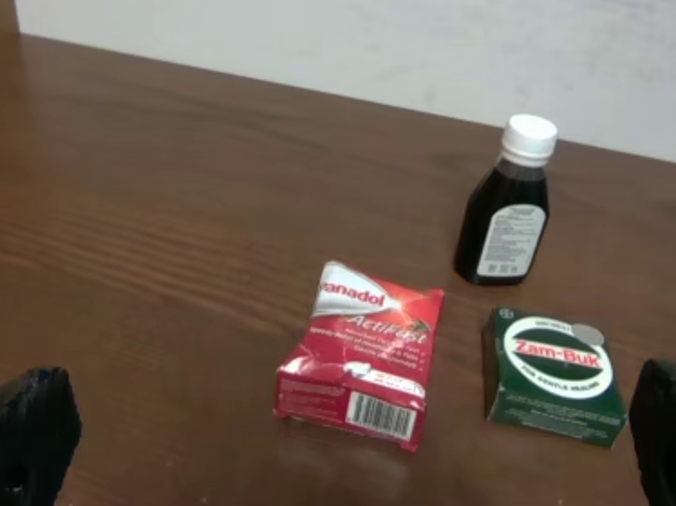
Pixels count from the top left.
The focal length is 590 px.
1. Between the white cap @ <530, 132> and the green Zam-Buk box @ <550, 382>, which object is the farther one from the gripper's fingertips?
white cap
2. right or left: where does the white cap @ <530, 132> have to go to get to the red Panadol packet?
left
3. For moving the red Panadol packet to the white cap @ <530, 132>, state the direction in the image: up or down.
up
